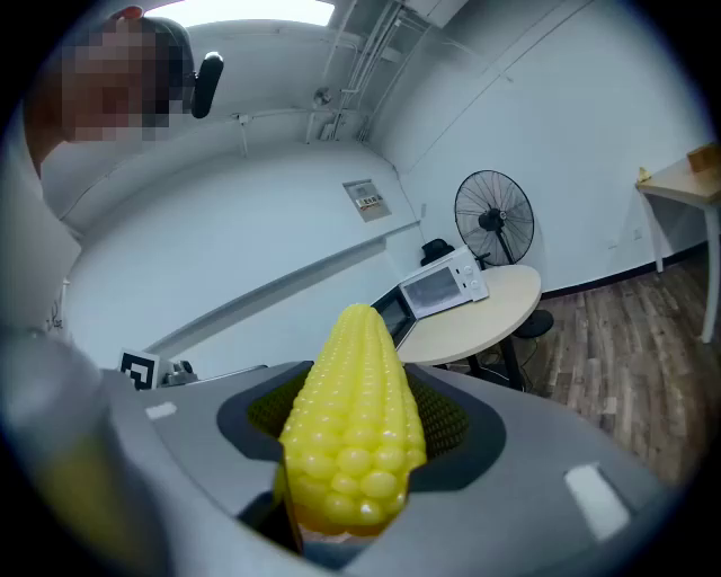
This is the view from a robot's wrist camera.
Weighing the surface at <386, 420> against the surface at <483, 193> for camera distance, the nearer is the surface at <386, 420>.
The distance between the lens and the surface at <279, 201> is 1.47 m.
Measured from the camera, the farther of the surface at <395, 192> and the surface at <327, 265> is the surface at <395, 192>.
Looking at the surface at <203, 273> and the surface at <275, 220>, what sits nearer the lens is the surface at <203, 273>.
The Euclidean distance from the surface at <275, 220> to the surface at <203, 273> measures 0.78 m.
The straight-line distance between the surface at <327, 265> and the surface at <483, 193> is 1.54 m.
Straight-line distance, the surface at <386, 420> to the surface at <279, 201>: 1.83 m.
